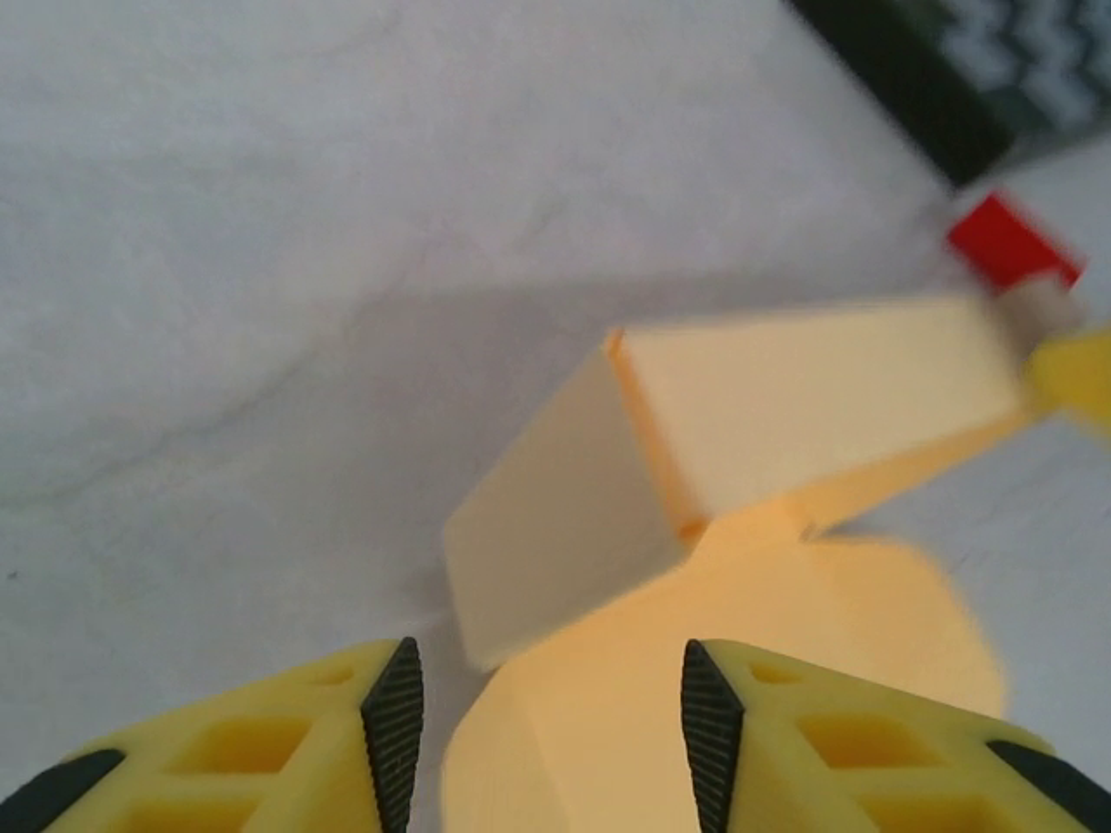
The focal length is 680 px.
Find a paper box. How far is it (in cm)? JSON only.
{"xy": [695, 452], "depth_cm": 12.5}
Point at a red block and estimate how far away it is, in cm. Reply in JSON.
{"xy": [1011, 240], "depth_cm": 35.6}
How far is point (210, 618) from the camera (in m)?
0.21
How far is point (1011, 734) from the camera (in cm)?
6.3
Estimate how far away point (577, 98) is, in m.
0.35
